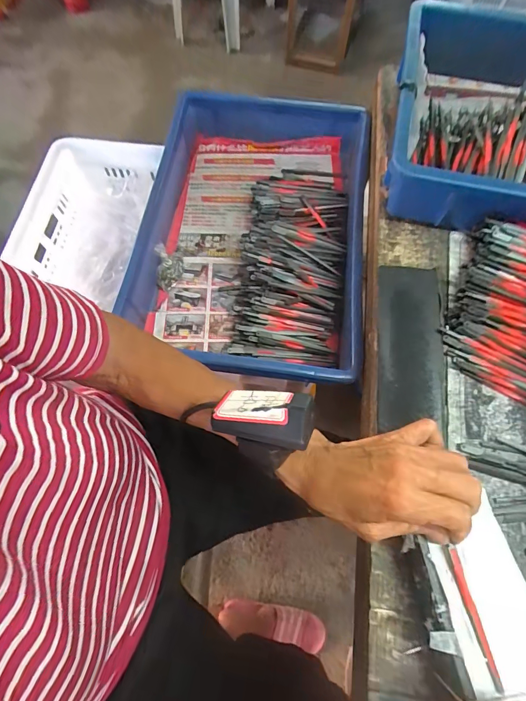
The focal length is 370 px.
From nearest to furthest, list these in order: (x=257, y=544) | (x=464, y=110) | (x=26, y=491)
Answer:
(x=26, y=491)
(x=464, y=110)
(x=257, y=544)

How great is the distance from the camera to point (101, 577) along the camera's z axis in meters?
0.27

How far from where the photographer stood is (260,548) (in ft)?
2.80

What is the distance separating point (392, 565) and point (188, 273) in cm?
40.6

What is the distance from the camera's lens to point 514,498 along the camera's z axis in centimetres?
31.2

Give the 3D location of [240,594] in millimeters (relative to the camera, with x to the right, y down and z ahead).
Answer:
(-49, 544, 821)

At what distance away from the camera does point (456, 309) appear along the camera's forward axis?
0.36 metres

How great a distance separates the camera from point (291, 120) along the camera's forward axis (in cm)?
54.8

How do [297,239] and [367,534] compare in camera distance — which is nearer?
[367,534]

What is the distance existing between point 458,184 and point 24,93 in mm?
1584

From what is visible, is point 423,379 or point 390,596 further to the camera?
point 423,379

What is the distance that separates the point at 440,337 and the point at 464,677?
0.25 m

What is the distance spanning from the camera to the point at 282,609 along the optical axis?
79.7 cm

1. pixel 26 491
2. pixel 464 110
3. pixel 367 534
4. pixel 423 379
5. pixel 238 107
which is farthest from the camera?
pixel 238 107

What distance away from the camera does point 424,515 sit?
0.727 feet

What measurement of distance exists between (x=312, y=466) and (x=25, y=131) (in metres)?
1.60

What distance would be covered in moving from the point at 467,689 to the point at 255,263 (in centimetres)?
42.3

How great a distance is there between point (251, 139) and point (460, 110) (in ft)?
0.99

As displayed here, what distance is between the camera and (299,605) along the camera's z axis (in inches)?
32.04

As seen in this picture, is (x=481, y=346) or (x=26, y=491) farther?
(x=481, y=346)

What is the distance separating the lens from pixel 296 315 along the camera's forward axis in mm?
458

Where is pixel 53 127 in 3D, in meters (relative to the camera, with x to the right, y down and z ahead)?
(-0.747, -0.795, 1.316)

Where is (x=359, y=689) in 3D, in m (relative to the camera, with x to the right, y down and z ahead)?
(0.069, 0.243, 0.264)
